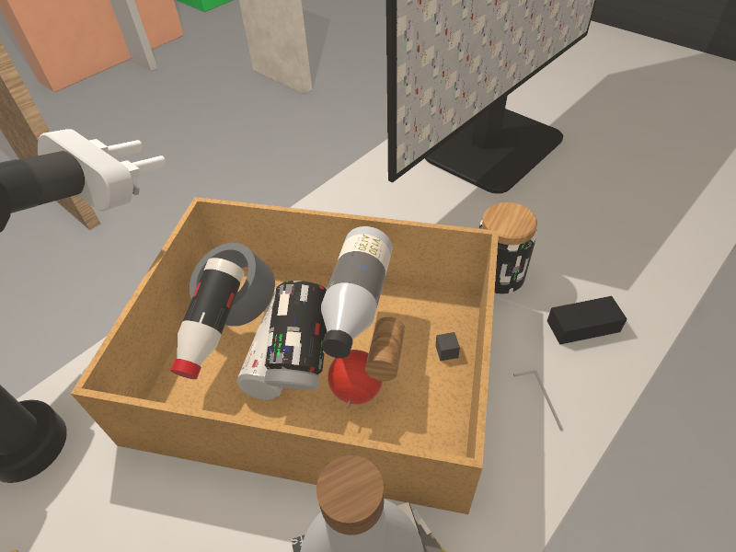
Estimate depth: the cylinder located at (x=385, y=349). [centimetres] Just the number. 59.2
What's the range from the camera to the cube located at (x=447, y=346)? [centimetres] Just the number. 66.6
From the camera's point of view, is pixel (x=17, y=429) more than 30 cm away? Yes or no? yes
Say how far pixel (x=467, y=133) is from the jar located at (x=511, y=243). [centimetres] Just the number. 38.3
